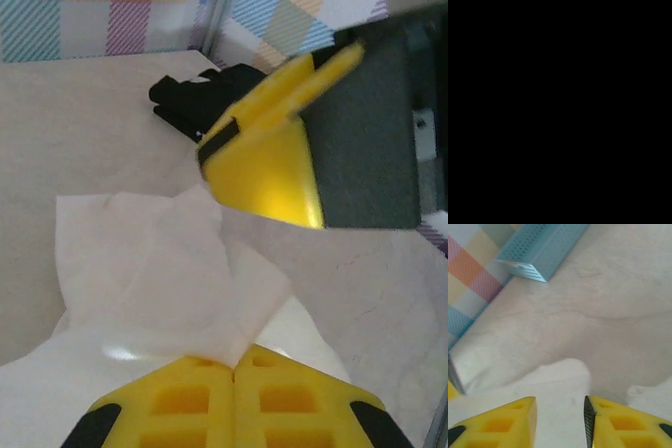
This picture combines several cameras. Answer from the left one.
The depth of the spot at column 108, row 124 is 51.6 centimeters.
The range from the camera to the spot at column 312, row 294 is 43.6 centimeters.
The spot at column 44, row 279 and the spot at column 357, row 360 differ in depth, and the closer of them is the spot at column 44, row 279.
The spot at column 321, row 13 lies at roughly 65.4 centimeters from the camera.
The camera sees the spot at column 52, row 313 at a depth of 31.8 centimeters.
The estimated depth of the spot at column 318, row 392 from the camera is 6.7 centimeters.
